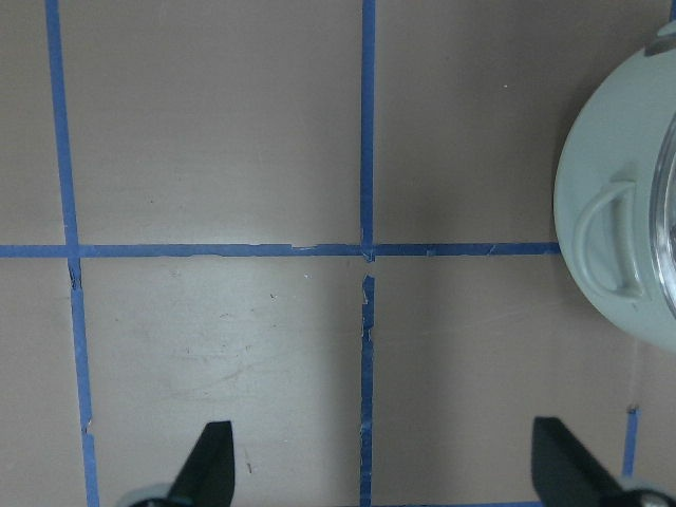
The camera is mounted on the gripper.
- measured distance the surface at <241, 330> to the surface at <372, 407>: 13.2 cm
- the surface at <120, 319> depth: 40.4 cm
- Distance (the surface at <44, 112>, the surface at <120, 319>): 17.3 cm
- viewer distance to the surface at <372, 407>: 42.6 cm
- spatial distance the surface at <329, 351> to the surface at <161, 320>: 14.2 cm
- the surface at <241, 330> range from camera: 41.0 cm
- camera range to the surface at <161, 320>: 40.6 cm
